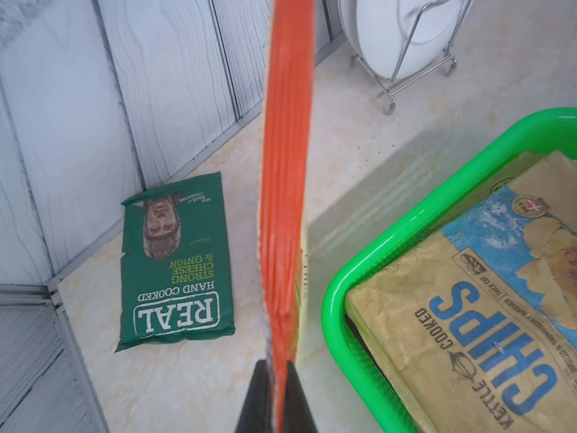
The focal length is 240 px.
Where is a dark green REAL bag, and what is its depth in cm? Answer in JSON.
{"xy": [176, 256], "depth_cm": 39.8}
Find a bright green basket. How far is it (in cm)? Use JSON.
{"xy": [541, 130], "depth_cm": 26.5}
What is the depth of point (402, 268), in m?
0.27
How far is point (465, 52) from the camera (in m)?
0.40
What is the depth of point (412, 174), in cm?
36.6
